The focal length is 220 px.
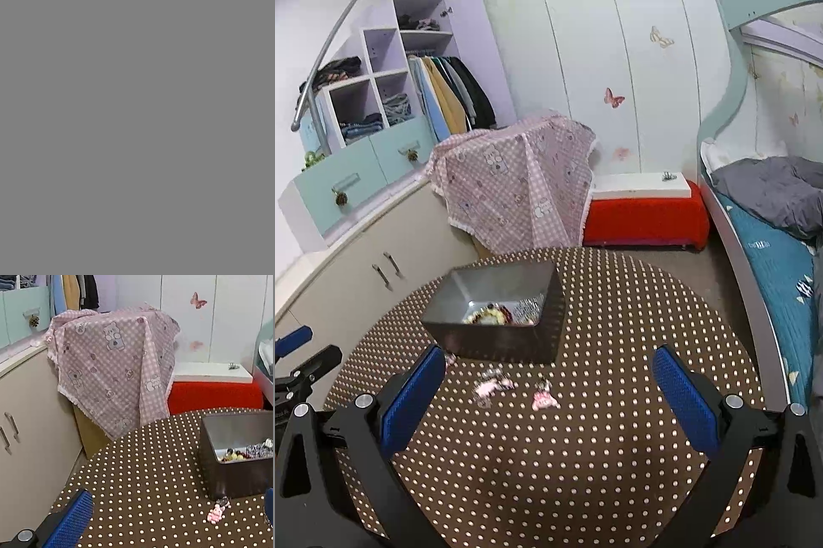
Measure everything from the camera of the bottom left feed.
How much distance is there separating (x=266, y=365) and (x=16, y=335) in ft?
4.997

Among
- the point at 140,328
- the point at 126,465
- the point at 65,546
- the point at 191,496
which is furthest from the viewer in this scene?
the point at 140,328

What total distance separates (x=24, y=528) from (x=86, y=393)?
2.249ft

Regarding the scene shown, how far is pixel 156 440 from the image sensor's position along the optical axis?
1.148 feet

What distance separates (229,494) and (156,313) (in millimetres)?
1131

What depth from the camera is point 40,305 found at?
93.4 centimetres

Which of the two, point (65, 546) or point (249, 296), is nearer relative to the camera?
point (65, 546)

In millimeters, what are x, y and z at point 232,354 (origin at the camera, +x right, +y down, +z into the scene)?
(734, -470, 1561)

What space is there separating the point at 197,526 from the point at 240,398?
4.407ft

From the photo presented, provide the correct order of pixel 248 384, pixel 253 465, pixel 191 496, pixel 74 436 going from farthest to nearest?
pixel 248 384 → pixel 74 436 → pixel 191 496 → pixel 253 465

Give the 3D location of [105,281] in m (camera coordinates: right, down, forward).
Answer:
(-0.263, -0.925, 1.354)

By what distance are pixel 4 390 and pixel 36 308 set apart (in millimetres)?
485

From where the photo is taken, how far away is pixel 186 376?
141.7cm

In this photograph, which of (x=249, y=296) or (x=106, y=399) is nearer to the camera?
(x=106, y=399)

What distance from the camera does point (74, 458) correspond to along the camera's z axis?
1.204 metres

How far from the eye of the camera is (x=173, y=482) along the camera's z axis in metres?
0.271

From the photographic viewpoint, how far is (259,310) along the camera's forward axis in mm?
1343

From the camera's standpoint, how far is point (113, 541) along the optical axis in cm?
20.4

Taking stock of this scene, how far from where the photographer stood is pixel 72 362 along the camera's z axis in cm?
100.5

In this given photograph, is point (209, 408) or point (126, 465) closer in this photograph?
point (126, 465)

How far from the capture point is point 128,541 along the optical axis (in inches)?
8.02

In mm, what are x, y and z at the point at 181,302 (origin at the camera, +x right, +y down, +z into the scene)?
(296, -805, 1433)

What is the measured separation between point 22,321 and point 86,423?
2.101 feet
